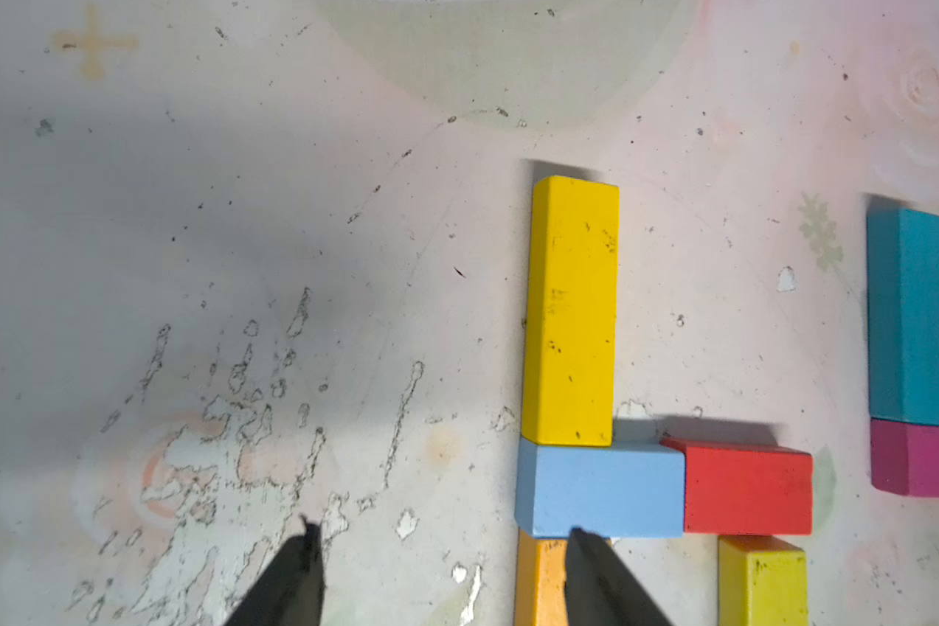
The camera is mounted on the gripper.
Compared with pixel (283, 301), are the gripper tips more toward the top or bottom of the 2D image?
The gripper tips are nearer the bottom of the 2D image than pixel (283, 301).
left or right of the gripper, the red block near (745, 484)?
Right, I think.
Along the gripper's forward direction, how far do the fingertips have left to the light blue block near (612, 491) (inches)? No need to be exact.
2 in forward.
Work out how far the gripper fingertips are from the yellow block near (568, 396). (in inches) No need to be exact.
It measures 4 in.
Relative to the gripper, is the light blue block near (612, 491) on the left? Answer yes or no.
no
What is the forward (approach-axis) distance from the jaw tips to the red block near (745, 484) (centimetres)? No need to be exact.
Looks like 7 cm.
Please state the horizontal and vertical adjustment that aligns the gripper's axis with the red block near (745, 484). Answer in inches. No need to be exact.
Move 5 in right and 3 in down.
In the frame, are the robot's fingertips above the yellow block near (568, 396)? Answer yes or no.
No.
